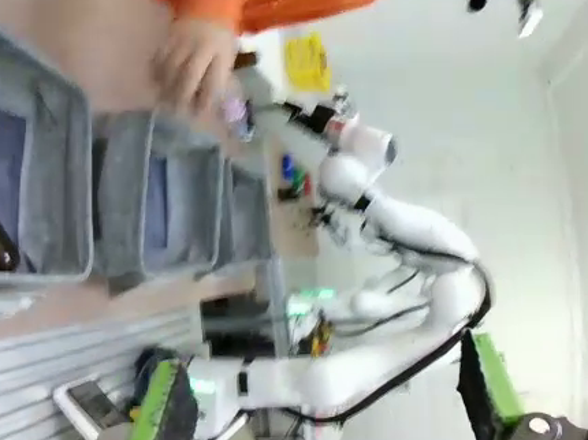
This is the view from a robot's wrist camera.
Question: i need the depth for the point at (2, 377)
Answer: 0.574 m

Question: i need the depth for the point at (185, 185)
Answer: 0.855 m

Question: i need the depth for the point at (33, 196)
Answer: 0.506 m

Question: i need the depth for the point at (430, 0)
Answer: 2.780 m

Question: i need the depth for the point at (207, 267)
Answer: 0.808 m

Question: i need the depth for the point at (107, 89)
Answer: 0.694 m

